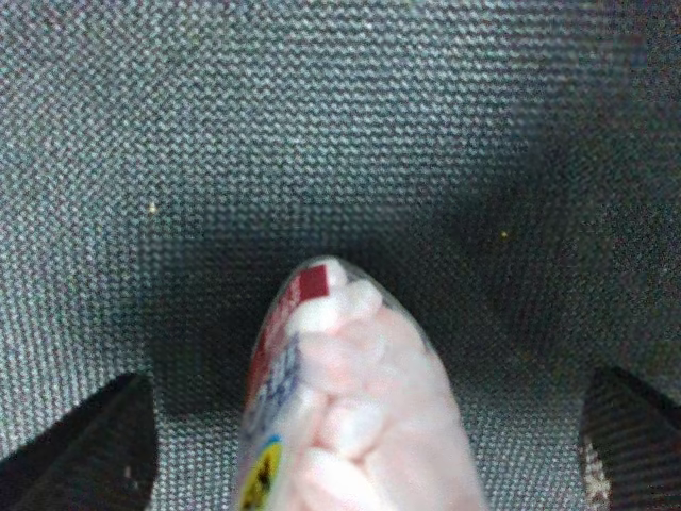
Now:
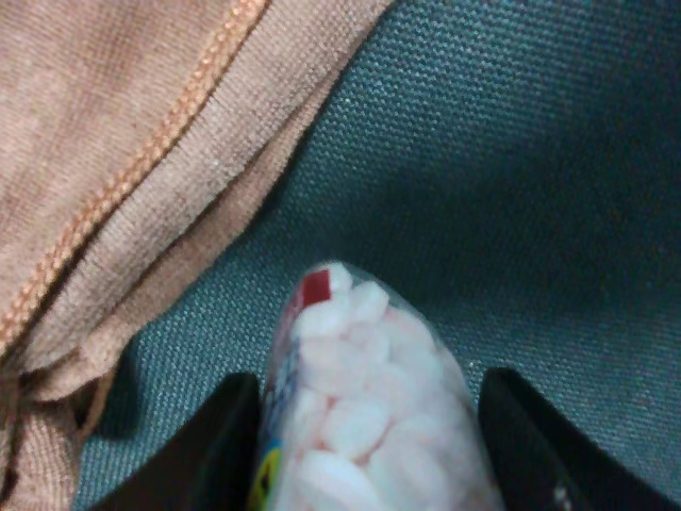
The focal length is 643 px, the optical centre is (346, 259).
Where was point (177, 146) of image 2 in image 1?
out of view
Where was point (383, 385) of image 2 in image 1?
moved
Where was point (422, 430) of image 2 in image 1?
moved
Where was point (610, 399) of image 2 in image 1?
out of view
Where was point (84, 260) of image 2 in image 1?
out of view
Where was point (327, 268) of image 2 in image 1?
moved
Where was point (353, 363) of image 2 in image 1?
moved
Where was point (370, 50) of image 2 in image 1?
out of view
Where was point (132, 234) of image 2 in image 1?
out of view
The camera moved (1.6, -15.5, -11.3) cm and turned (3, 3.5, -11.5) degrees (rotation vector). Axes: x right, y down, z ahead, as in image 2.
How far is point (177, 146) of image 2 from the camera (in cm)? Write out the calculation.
In image 1: out of view, so can't triangulate
Depth by eye ≈ 12.2 cm
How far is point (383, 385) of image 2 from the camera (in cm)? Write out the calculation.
In image 1: it moved, so can't triangulate
Depth by eye ≈ 9.7 cm
